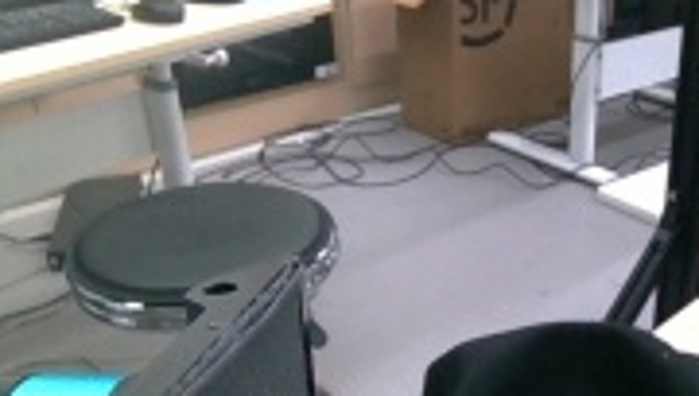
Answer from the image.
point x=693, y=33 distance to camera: 128 centimetres
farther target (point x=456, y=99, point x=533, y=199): point x=456, y=99
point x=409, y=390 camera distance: 152 centimetres
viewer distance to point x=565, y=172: 233 centimetres
